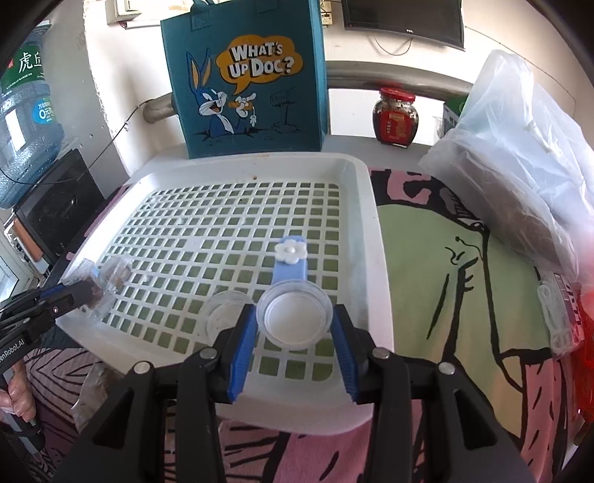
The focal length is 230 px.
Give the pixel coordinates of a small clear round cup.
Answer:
(294, 314)

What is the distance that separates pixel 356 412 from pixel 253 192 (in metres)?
0.226

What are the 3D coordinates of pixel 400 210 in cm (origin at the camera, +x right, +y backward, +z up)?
(11.1, -21.9, 4.3)

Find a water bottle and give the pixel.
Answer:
(22, 123)

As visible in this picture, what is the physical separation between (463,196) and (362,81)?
27.6 cm

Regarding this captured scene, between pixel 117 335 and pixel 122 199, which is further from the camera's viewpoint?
pixel 122 199

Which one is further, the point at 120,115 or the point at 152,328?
the point at 120,115

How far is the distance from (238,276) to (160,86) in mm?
600

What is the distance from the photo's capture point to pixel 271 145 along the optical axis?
34.8 centimetres

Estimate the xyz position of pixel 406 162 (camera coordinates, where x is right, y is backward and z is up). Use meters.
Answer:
(0.171, -0.299, 0.135)

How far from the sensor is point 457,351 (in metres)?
0.118

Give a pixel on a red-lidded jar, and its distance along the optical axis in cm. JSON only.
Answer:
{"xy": [395, 117], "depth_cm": 30.1}

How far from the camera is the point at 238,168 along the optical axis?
26.0 centimetres

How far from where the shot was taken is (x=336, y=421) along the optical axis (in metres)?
0.080

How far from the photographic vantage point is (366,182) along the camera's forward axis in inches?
7.76

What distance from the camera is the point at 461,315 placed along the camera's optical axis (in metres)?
0.134

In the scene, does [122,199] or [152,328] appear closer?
[152,328]

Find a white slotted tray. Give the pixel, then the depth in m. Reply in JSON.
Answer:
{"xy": [375, 237], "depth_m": 0.151}

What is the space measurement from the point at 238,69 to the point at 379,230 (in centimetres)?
33.1

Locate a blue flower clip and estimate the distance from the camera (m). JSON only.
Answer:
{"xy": [291, 260], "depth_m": 0.144}

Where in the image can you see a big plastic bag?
(520, 156)

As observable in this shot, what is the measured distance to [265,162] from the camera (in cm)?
25.2

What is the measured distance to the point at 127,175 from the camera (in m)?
0.400
